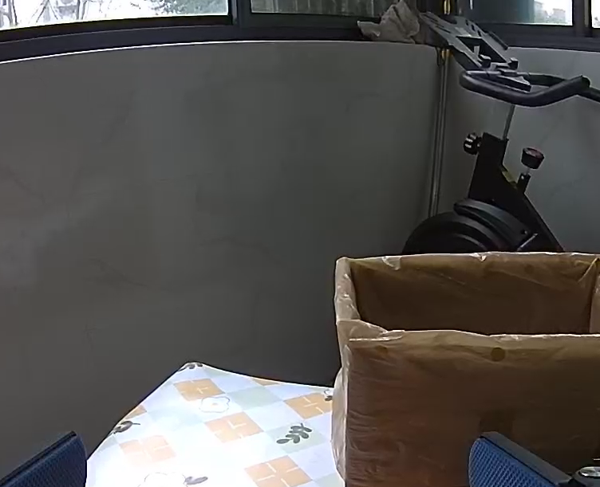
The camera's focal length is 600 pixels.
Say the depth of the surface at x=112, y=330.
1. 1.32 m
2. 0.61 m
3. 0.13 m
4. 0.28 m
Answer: 1. 1.32 m
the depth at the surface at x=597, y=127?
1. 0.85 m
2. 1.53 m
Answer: 2. 1.53 m
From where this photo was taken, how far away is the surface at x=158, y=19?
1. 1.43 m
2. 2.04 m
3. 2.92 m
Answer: 1. 1.43 m
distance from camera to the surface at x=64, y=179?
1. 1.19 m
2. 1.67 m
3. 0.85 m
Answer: 1. 1.19 m
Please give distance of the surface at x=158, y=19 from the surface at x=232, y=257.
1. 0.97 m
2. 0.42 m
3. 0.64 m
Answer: 3. 0.64 m
